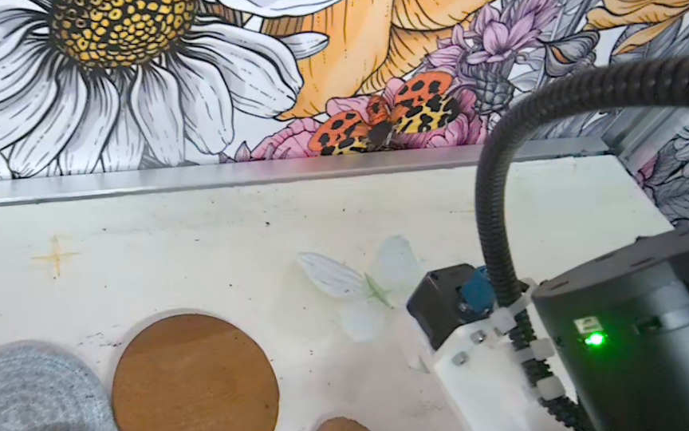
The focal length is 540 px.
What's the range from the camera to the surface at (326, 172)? 52.7cm
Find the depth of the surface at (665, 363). 17.8cm
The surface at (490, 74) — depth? 57.4cm
